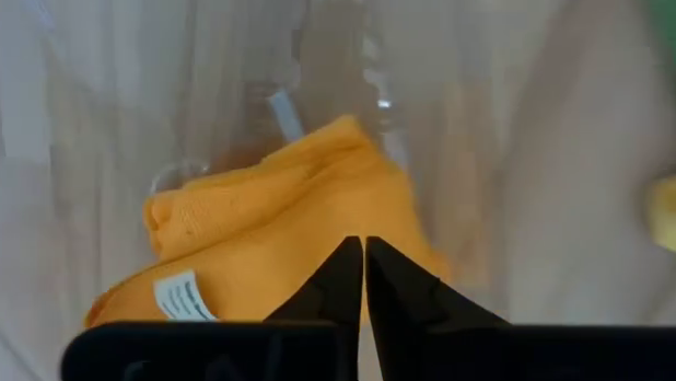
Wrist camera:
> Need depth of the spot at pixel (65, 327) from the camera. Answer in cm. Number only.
21.8
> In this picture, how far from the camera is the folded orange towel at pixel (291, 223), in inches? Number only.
5.8
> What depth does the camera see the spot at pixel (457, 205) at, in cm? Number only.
19.1
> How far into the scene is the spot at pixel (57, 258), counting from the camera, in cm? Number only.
19.9
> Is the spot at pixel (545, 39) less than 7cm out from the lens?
No.
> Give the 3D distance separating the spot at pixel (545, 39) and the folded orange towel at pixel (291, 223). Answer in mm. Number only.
141
